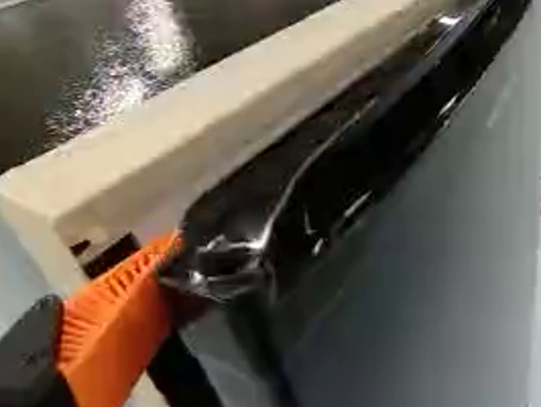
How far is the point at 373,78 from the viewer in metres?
0.248

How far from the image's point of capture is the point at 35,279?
24.5cm

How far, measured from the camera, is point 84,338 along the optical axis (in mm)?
143

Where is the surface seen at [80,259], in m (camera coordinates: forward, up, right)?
(0.187, -0.018, -0.061)

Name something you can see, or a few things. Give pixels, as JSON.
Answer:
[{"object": "door", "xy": [401, 306]}]

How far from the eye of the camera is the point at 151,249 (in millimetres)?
183

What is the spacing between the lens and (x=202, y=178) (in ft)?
0.691

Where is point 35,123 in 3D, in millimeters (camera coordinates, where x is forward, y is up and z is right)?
(249, 38, -103)

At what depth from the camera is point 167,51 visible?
0.297 meters

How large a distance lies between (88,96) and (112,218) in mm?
99

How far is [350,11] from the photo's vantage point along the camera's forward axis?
0.293 m

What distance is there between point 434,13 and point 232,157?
0.624ft

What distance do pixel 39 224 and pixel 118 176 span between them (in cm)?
2.9

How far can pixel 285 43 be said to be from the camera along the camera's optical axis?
268 mm

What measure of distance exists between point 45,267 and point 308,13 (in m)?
0.201
